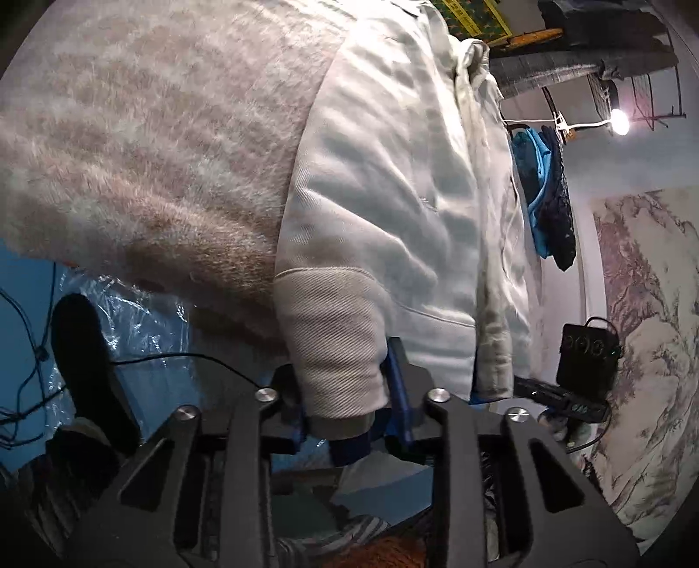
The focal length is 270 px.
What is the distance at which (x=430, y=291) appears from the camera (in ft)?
0.436

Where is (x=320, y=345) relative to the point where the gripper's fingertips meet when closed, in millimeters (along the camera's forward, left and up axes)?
(-46, 10, 13)

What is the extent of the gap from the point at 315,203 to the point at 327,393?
0.210ft

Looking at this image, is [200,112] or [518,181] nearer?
[200,112]

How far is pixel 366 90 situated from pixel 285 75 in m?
0.055

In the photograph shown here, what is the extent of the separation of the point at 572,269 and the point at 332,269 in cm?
153.0

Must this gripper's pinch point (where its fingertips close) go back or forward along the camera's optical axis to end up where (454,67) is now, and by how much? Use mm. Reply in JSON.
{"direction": "forward", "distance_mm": 112}

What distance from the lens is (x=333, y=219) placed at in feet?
0.300

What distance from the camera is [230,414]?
7.0cm

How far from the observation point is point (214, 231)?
0.104 m

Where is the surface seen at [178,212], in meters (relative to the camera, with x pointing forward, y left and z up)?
(0.096, 0.074, 0.028)

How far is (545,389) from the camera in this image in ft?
0.676

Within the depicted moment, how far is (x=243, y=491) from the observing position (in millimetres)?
42

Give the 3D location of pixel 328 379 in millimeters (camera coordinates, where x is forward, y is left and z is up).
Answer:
(82, 7, -33)

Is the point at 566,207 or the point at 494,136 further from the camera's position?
the point at 566,207

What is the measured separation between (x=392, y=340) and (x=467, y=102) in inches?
10.68

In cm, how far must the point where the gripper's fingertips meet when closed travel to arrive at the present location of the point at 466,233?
10.1

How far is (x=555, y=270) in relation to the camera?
112.1 cm

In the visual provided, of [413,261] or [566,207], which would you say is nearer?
[413,261]

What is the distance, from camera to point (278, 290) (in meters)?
0.088

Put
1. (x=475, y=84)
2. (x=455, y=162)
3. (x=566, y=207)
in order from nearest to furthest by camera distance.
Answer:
(x=455, y=162)
(x=475, y=84)
(x=566, y=207)

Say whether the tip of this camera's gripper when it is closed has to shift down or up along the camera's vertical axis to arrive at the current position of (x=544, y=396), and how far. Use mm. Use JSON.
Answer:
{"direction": "down", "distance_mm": 85}

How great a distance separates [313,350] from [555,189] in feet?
2.197

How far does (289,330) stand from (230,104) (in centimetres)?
12.1

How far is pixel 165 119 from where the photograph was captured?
89 mm

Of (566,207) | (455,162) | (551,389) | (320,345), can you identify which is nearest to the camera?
(320,345)

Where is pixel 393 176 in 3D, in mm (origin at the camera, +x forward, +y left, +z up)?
(117, -20, 47)
